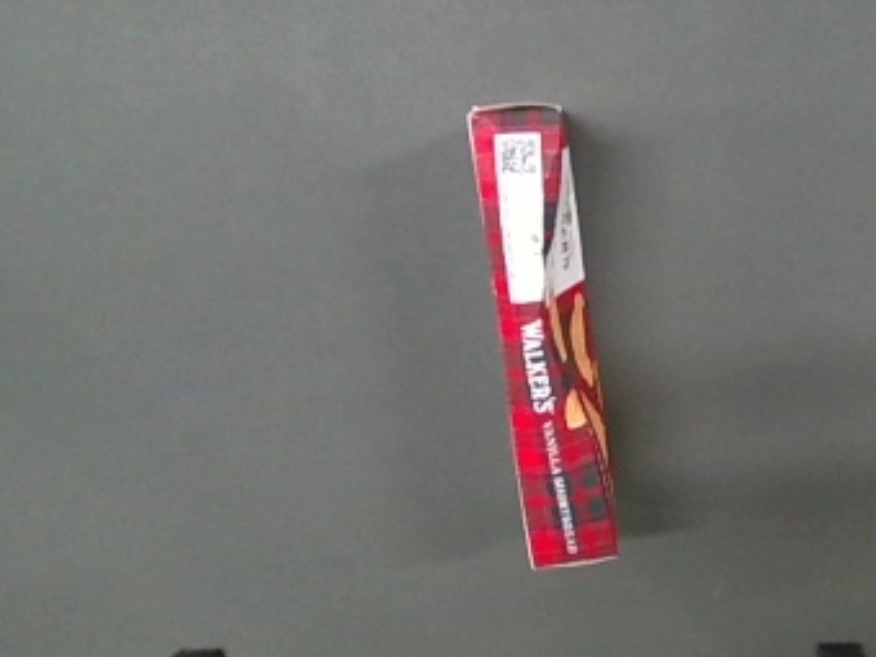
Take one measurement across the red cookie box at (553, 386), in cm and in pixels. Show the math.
Physical size ≈ 20.6 cm
Endpoints: (515, 107), (578, 562)
Size in pixels = √((578 - 515)² + (562 - 107)²) = 459 px
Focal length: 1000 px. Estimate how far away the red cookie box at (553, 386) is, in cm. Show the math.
Distance from the camera = focal length × physical size / size in pixels = 1000 × 20.6 / 459 = 44.9 cm
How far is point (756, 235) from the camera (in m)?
0.537
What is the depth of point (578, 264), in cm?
52.4
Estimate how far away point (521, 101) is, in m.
0.525
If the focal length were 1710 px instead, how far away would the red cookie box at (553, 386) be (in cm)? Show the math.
Distance from the camera = focal length × physical size / size in pixels = 1710 × 20.6 / 459 = 76.7 cm
